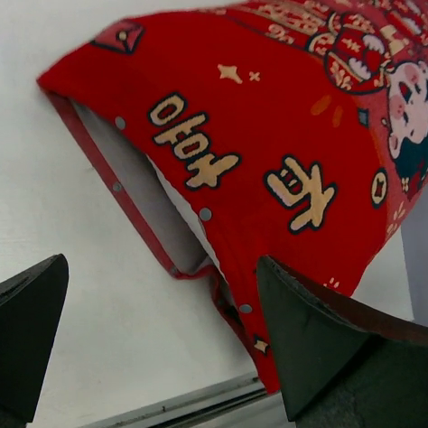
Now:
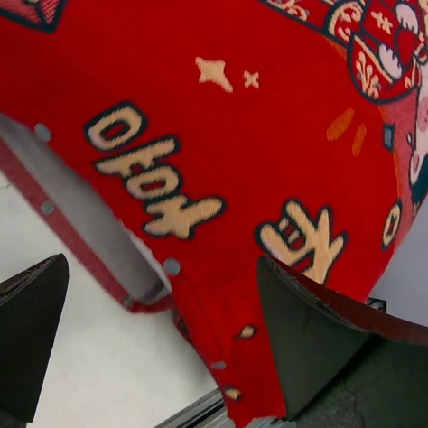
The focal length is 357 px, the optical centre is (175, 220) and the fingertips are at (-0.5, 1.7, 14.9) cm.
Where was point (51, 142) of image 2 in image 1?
[125, 129]
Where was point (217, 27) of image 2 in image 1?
[231, 47]
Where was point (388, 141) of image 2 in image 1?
[364, 120]
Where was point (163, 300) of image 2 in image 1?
[202, 269]
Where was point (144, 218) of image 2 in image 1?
[186, 175]
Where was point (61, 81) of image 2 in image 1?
[135, 84]
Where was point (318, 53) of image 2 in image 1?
[302, 62]
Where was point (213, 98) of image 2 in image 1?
[229, 87]
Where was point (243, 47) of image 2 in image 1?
[249, 58]
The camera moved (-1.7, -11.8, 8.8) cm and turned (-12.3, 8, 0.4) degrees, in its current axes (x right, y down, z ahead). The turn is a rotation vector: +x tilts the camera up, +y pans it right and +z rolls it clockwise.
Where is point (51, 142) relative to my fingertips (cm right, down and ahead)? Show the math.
Same point in image 1: (125, 129)
Lens distortion: small
Corrected for the turn = (125, 129) rotated by (12.3, -8, -0.4) degrees = (65, 37)
Shift in y = 37 - 142 = -105 px
Pixels from centre = 37 - 220 = -183 px
Depth = (focal length · move down - pixels from centre · move ahead) / shift = (357 · (-11.8) - (-183) · 8.8) / (-105) = (-4212.6 - (-1610.4)) / (-105) = -2602.2 / (-105) = 24.8 cm
Right of the camera = (x - centre x) · depth / focal length = (51 - 175) · 24.8 / 357 = -8.6 cm
Down from the camera = (y - centre y) · depth / focal length = (142 - 220) · 24.8 / 357 = -5.4 cm
Offset = (right, down, depth) - fingertips = (-8.6, -5.4, 24.8) - (-0.5, 1.7, 14.9) = (-8.1, -7.1, 9.9) cm
Is that point where the fingertips would close? no
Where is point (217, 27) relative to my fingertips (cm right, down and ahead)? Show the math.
Same point in image 1: (231, 47)
Lens distortion: small
Corrected for the turn = (231, 47) rotated by (12.3, -8, -0.4) degrees = (183, -58)
Shift in y = -58 - 27 = -85 px
Pixels from centre = -58 - 220 = -278 px
Depth = (focal length · move down - pixels from centre · move ahead) / shift = (357 · (-11.8) - (-278) · 8.8) / (-85) = (-4212.6 - (-2446.4)) / (-85) = -1766.2 / (-85) = 20.8 cm
Right of the camera = (x - centre x) · depth / focal length = (217 - 175) · 20.8 / 357 = 2.4 cm
Down from the camera = (y - centre y) · depth / focal length = (27 - 220) · 20.8 / 357 = -11.2 cm
Offset = (right, down, depth) - fingertips = (2.4, -11.2, 20.8) - (-0.5, 1.7, 14.9) = (2.9, -12.9, 5.9) cm
Is that point where the fingertips would close? no
